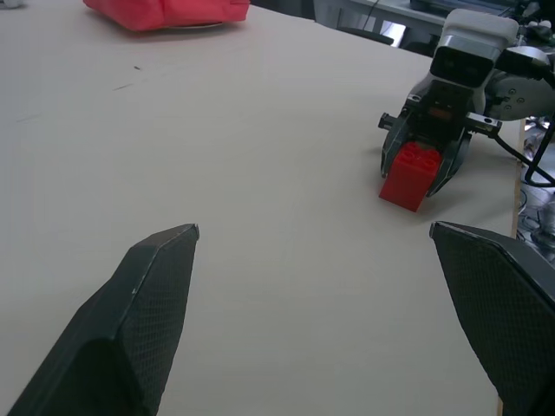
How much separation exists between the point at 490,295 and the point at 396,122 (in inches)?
9.72

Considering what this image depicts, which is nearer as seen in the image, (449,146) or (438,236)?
(438,236)

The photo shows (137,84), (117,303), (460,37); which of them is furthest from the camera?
(137,84)

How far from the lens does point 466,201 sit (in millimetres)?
290

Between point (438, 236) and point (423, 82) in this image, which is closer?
point (438, 236)

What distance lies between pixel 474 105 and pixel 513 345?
26.3cm

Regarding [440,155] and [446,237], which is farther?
[440,155]

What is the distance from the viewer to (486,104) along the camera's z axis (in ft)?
1.106

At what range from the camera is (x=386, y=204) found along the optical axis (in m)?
0.268

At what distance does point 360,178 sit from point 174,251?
0.753ft

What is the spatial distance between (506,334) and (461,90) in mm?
243

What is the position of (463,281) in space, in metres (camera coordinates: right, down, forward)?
(0.047, 0.018, 0.085)

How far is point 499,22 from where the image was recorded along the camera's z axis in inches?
10.06

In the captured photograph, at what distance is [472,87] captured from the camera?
254 mm

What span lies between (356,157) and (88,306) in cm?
28.1

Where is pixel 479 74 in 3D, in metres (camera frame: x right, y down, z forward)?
(0.147, -0.099, 0.247)

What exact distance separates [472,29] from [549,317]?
26.8 cm

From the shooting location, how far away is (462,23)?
0.840 feet

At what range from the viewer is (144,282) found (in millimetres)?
65

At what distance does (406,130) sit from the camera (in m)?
0.290

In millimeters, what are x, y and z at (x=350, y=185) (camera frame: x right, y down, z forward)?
(60, -19, 279)

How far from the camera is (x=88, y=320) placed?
5.9cm

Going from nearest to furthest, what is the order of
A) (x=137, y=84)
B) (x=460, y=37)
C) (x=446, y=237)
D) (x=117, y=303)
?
1. (x=117, y=303)
2. (x=446, y=237)
3. (x=460, y=37)
4. (x=137, y=84)
